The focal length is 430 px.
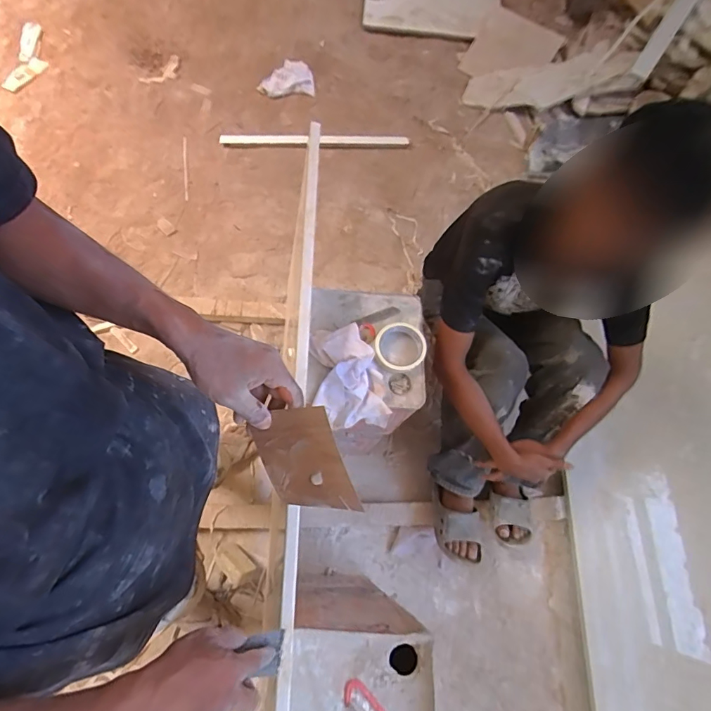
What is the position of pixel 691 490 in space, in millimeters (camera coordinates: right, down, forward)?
(943, 383, 1273)

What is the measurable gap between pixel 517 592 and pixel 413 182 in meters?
1.352

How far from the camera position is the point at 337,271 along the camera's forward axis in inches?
57.19

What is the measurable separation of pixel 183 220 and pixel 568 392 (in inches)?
50.21

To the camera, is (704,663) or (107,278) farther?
(704,663)

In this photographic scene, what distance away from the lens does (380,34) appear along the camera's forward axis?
67.44 inches

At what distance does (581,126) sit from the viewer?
158.3 centimetres

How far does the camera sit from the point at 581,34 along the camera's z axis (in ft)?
5.564

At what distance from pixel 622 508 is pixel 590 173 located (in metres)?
0.956

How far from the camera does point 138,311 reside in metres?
0.364

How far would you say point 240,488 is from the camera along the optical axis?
1178 millimetres

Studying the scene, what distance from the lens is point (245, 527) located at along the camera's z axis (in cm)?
111.0

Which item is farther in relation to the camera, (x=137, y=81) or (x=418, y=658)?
(x=137, y=81)

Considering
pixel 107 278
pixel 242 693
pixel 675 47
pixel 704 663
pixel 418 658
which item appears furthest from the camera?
pixel 675 47

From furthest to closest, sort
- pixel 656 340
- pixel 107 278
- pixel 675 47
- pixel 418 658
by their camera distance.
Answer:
pixel 675 47, pixel 656 340, pixel 418 658, pixel 107 278

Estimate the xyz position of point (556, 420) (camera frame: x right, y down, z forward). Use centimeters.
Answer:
(45.8, 15.2, 102.3)

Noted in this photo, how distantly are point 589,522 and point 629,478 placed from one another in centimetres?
19.9

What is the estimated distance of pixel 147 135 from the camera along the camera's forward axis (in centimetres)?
153.1

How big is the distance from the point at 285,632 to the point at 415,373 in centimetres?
46.8

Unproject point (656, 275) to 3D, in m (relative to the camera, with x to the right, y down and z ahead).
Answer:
(0.420, -0.112, 0.635)

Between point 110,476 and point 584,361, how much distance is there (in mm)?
911

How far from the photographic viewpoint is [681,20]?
1.516 metres

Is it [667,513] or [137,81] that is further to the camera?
[137,81]
